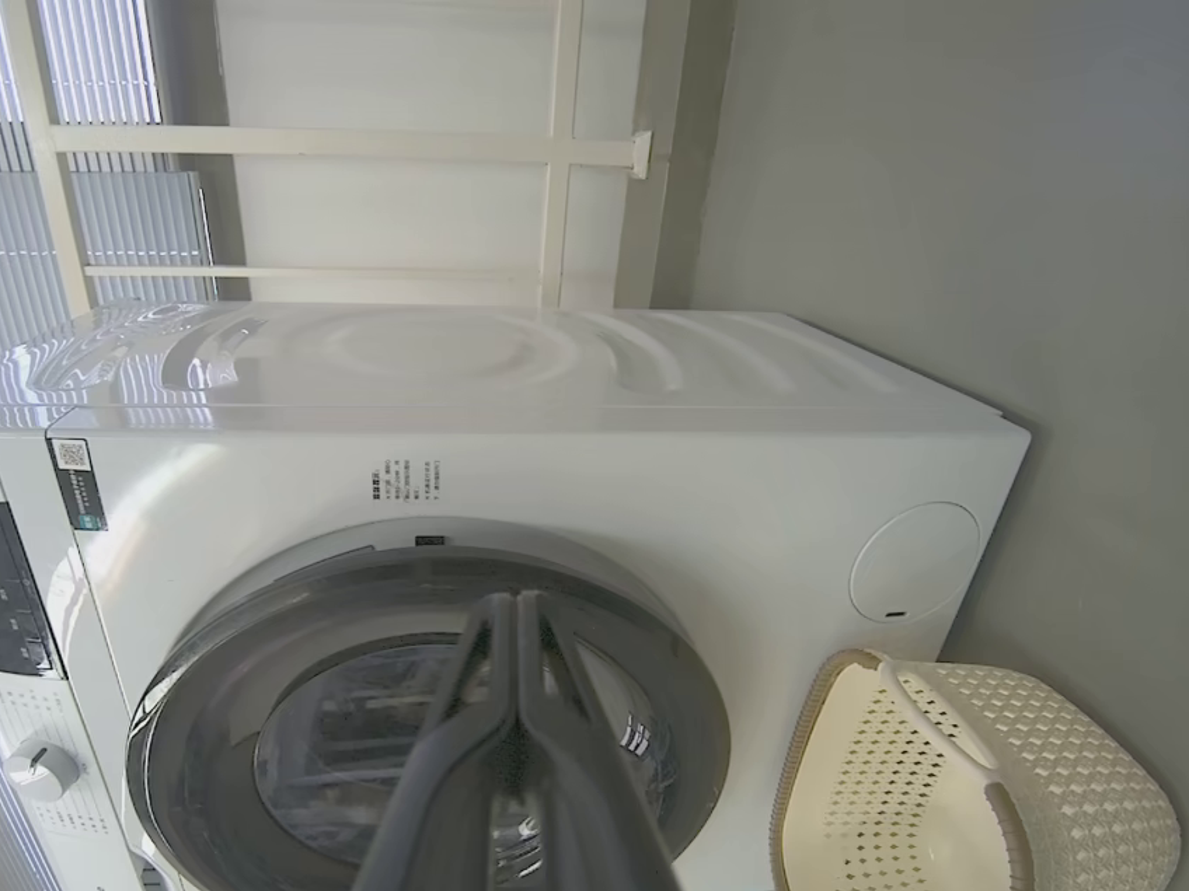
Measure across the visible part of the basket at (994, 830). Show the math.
Physical size ≈ 27.8 cm
Endpoints: (771, 830), (1178, 830)
Size in the image = 1178 - 771 = 407 px
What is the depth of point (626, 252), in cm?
102.4
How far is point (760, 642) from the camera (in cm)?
51.0
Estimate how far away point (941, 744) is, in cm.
38.5
